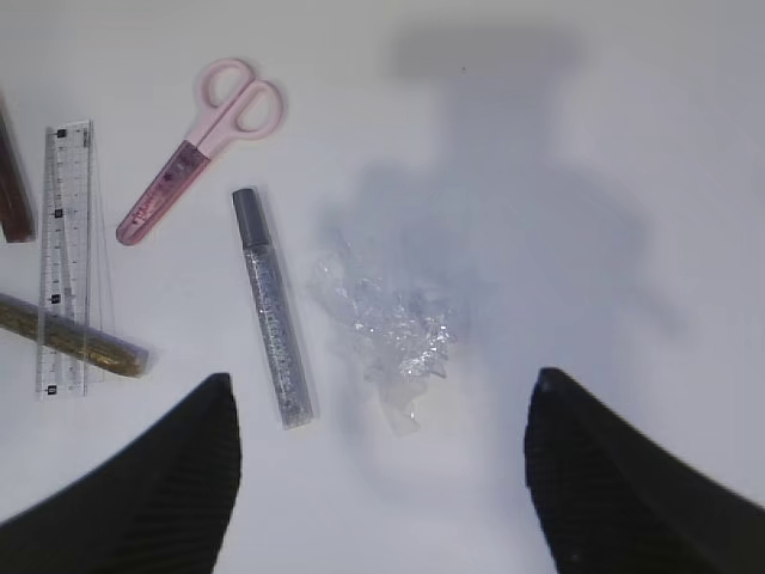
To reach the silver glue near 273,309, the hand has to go left.
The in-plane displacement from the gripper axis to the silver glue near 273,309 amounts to 53 millimetres left and 77 millimetres down.
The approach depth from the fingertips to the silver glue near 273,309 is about 175 millimetres.
